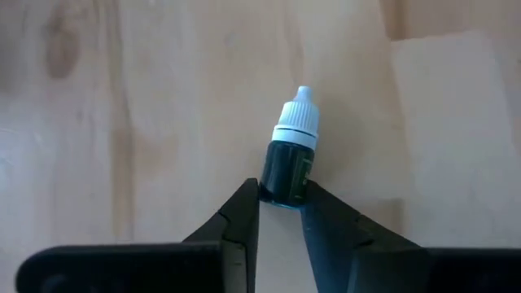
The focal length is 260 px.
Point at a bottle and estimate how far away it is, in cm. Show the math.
Location: (290, 155)
Endpoints: (279, 205), (303, 86)
Span in pixels = √((303 − 279)² + (205 − 86)²) = 121 px
Actual span ≈ 4.8 cm
Depth = focal length × actual span / span in pixels = 260 × 4.8 / 121 = 10.3 cm
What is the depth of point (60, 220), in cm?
11.5
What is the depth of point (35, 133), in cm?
12.2
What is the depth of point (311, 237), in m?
0.092
